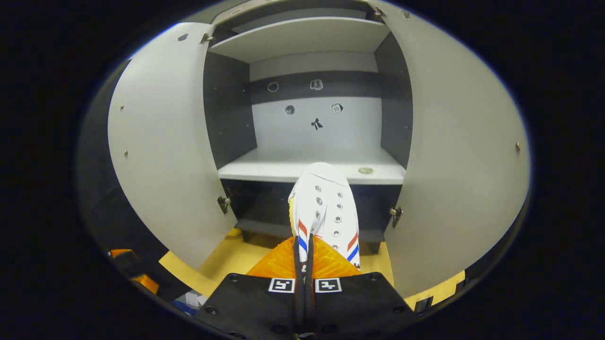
Of the point at (268, 236) and the point at (234, 191), which one is farther from the camera?
[A] the point at (268, 236) [B] the point at (234, 191)
=> A
The point at (323, 220) further away than the point at (382, 130)?
[A] Yes [B] No
=> B
does the point at (292, 168) sit closer to the lens than the point at (278, 281) does
[A] No [B] Yes
=> A
Between the point at (323, 220) and the point at (382, 130), what's the distance?
[A] 153 mm [B] 457 mm [C] 264 mm [D] 791 mm
=> B
Depth reading at the point at (366, 246)?
[A] 430 mm [B] 882 mm
=> A
